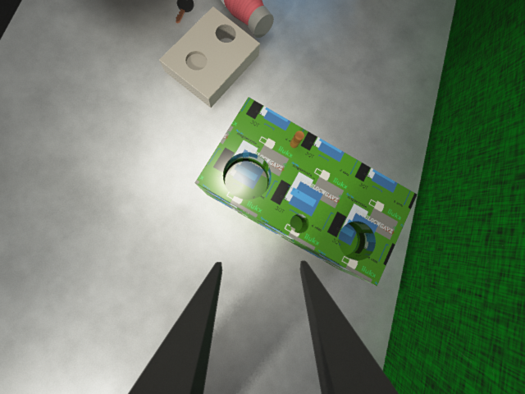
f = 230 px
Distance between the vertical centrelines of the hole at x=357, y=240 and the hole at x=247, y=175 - 113mm
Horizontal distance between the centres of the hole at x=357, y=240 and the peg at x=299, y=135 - 104mm
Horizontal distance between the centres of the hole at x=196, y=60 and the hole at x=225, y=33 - 51mm
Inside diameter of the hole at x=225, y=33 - 25mm
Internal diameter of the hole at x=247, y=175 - 43mm
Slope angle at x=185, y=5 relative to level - 2°
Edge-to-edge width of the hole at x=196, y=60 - 25mm
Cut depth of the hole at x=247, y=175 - 28mm
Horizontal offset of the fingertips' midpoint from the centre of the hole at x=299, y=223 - 47mm
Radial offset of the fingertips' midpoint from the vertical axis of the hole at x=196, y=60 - 224mm
